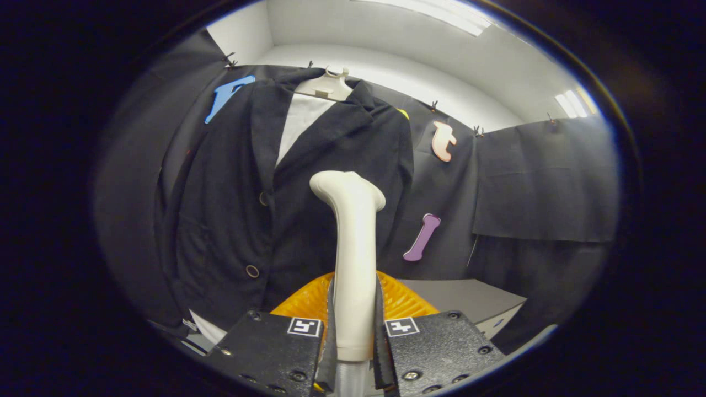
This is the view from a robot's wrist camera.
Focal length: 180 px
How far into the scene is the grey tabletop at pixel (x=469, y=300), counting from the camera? 37.7 centimeters
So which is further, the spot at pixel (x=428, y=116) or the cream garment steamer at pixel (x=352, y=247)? The spot at pixel (x=428, y=116)
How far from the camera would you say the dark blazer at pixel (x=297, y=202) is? 24.1 centimeters
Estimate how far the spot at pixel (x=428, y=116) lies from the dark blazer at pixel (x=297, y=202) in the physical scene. 97.7 centimeters
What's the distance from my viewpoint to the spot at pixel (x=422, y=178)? 82.4 centimeters
